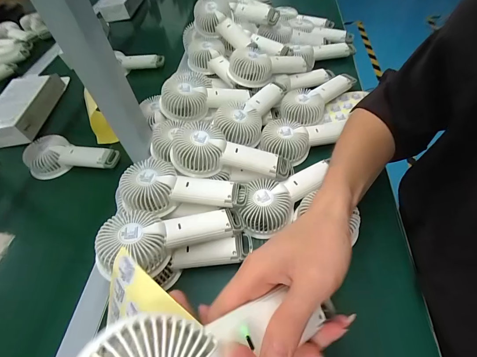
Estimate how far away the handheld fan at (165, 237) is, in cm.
34.2
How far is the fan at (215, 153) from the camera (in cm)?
41.4
